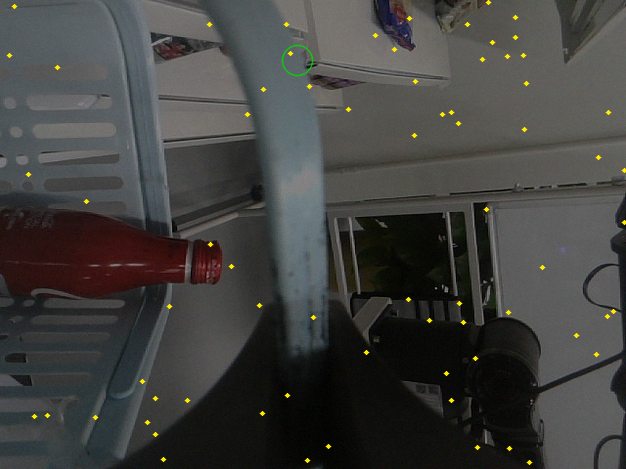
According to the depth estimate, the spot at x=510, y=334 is 47 centimetres from the camera.
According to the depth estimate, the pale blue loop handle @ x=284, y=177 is 8 centimetres from the camera.
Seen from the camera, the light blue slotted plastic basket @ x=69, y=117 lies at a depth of 29 centimetres.
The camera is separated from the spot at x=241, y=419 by 7 centimetres.
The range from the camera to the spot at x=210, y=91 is 82 centimetres.
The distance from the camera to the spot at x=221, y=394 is 8 centimetres.
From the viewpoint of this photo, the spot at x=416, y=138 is 149 centimetres away.
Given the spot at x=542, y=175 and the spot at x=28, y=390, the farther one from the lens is the spot at x=542, y=175.
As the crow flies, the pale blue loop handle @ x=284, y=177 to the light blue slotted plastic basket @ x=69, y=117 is 26 centimetres.
